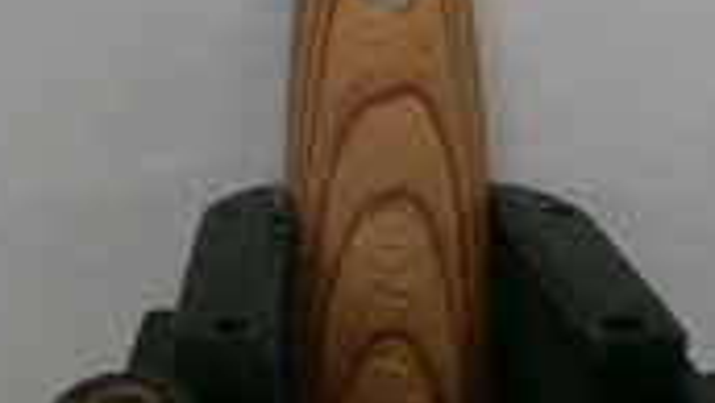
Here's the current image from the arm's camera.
Operator: Estimate the distance that separates the surface at (608, 27) and the surface at (126, 97). Roughly is fine. Spell it out.
Robot: six centimetres
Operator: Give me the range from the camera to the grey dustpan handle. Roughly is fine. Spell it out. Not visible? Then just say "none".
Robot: none
